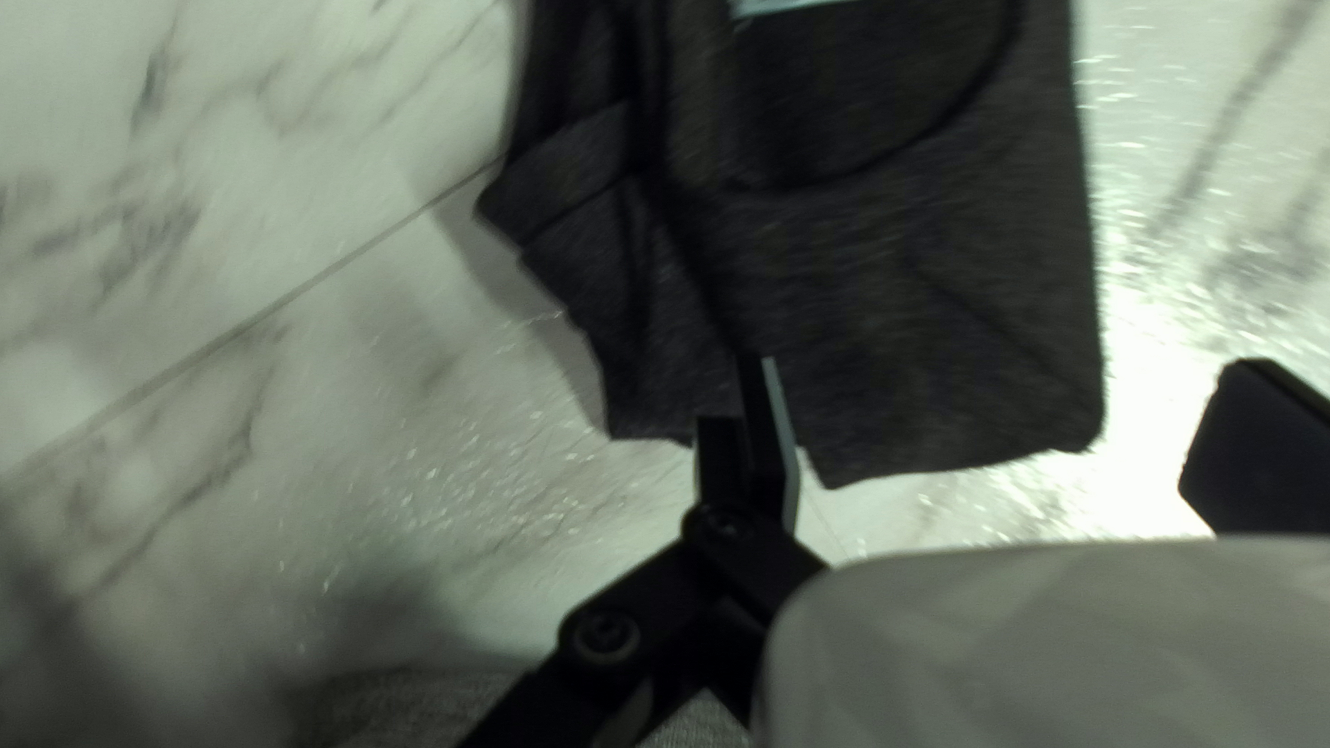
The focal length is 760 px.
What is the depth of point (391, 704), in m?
0.253
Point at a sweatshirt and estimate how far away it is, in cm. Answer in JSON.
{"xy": [886, 305], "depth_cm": 21.8}
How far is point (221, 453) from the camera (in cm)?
28.7
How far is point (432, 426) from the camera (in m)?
0.289
